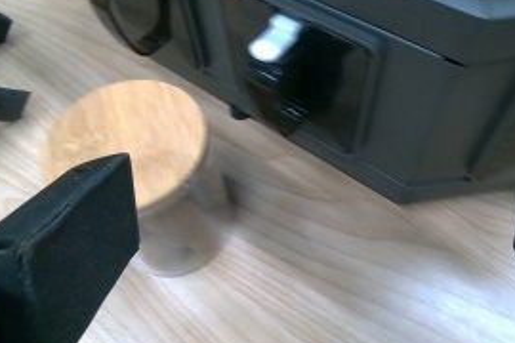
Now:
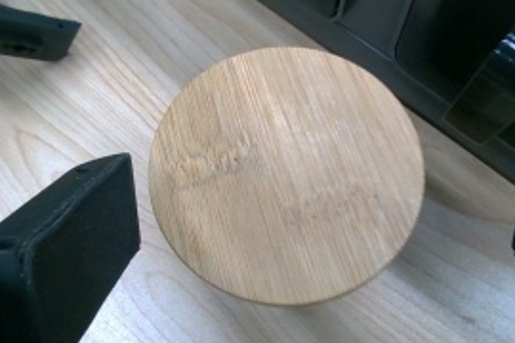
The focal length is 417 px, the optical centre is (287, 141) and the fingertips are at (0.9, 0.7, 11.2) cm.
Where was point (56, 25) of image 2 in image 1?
[10, 94]
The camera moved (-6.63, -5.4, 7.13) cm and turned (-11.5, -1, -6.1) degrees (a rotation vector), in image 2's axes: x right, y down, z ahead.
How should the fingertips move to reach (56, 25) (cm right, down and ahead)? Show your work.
Same point in image 1: (10, 94)
Lens distortion: small
Without the rotation = (10, 94) rotated by (11.5, 1, 6.1) degrees = (18, -23)
Parallax in y = -23 - 25 = -48 px
Pixels from centre = -23 - 141 = -164 px
Depth = (focal length * move down - pixels from centre * move ahead) / parallax = (417 * (-5.4) - (-164) * 7.13) / (-48) = (-2251.8 - (-1169.32)) / (-48) = -1082.48 / (-48) = 22.6 cm
Right of the camera: about -12.7 cm
Down from the camera: about -6.4 cm
Offset = (right, down, depth) - fingertips = (-12.7, -6.4, 22.6) - (0.9, 0.7, 11.2) = (-13.6, -7.1, 11.4) cm
Would the fingertips close on that exact spot? no
